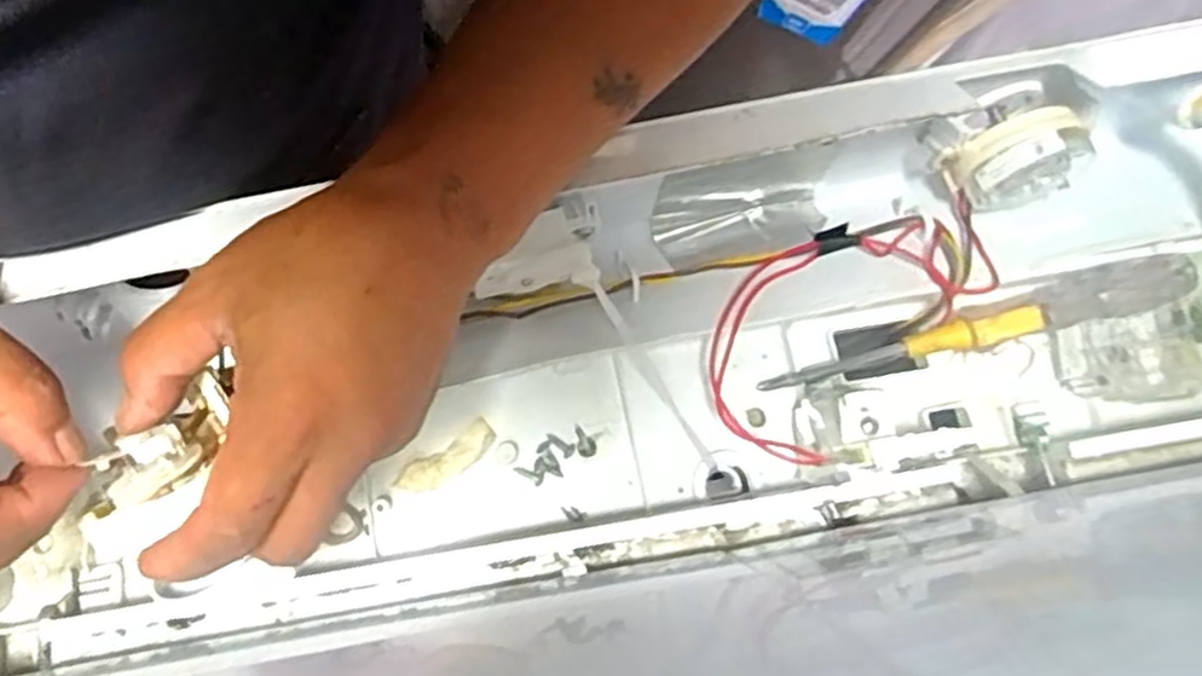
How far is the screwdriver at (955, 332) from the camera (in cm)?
39.6
